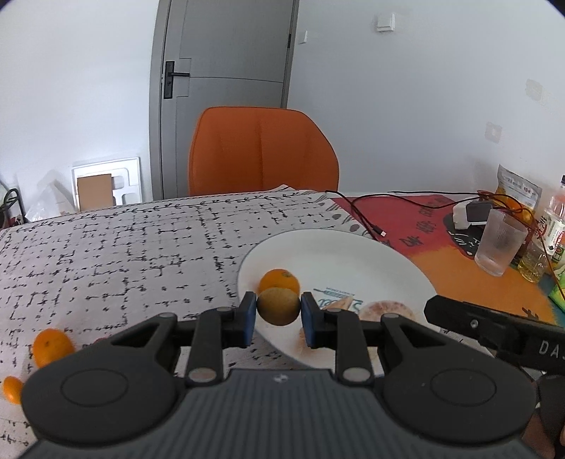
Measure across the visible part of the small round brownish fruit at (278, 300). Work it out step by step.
Real size ≈ 2.1 cm
Edges: (278, 287), (278, 325)
Apparent size = 325 - 287 = 38 px
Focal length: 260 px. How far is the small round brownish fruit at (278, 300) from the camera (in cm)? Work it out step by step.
Depth = focal length * real size / apparent size = 260 * 2.1 / 38 = 14.4 cm
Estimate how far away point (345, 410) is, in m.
0.05
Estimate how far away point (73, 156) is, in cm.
118.8
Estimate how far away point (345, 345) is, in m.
0.07
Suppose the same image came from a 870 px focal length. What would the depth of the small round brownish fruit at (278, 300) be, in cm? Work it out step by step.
Depth = focal length * real size / apparent size = 870 * 2.1 / 38 = 48.1 cm
